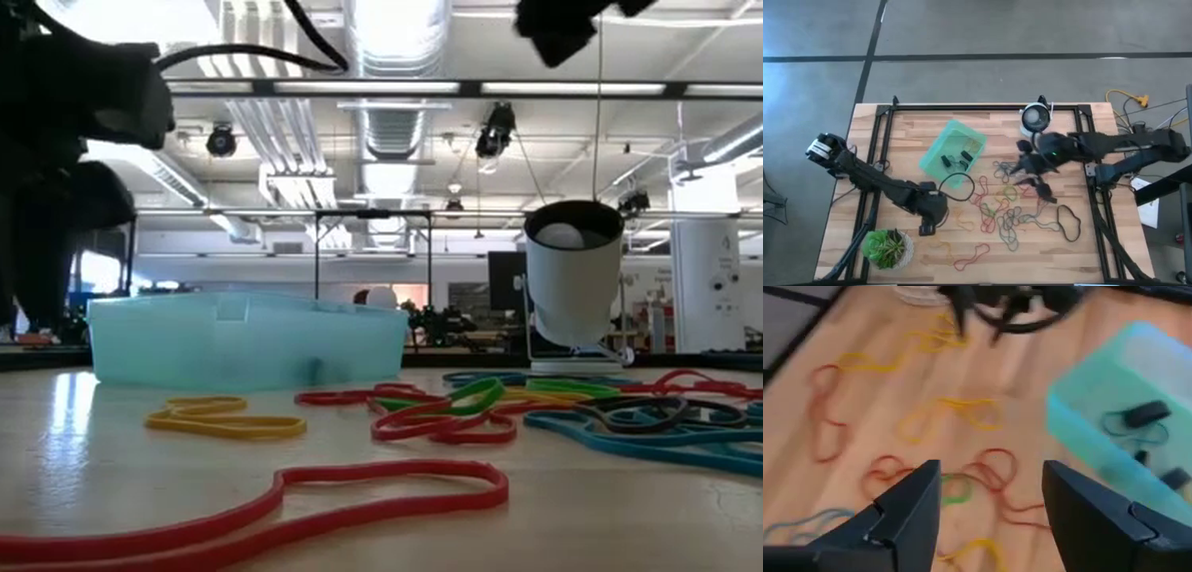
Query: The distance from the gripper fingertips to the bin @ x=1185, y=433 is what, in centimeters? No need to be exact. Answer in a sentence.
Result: That's about 39 cm.
